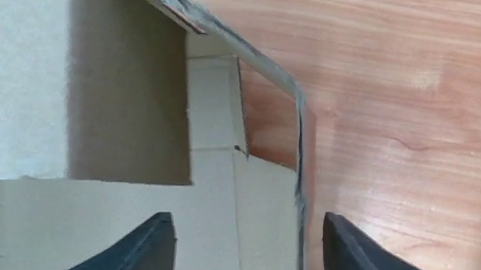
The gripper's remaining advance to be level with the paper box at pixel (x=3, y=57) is 8 millimeters.
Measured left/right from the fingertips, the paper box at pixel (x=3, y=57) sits 53 millimeters left.
